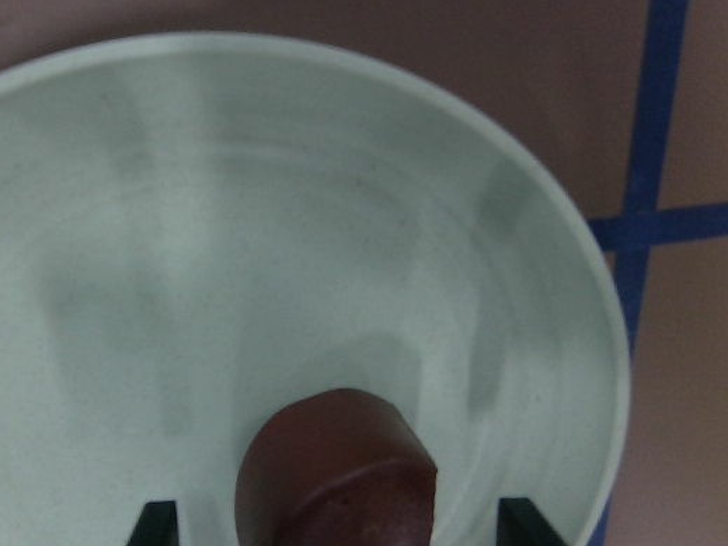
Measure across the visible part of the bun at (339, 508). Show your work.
Real size ≈ 4.8 cm
Edges: (236, 508), (434, 508)
Size in pixels = 434 − 236 = 198 px
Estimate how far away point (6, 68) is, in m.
0.132
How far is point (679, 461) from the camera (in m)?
0.203
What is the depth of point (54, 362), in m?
0.154
